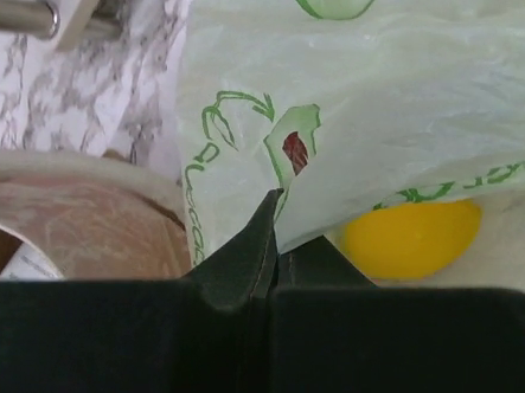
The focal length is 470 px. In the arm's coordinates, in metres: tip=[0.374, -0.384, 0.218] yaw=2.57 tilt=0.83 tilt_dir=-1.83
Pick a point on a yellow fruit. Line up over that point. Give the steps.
Yellow fruit: pixel (405, 240)
Where the gripper would land: (386, 144)
Error right in the image ≈ 0.020 m
Error up in the image ≈ -0.056 m
Image right, in the arm's axes = (cos(yaw), sin(yaw)) = (cos(2.57), sin(2.57)) = (-0.841, 0.541)
Image up, in the arm's axes = (-sin(yaw), cos(yaw)) = (-0.541, -0.841)
Move = error right · image right + error up · image up = 0.020 · (-0.841, 0.541) + (-0.056) · (-0.541, -0.841) = (0.013, 0.058) m
Target = tip + move = (0.374, -0.384) + (0.013, 0.058) = (0.387, -0.326) m
Length of the move = √(0.013² + 0.058²) = 0.059 m
Lined up to begin with (within 0.02 m)? 0.059 ≥ 0.02, so no
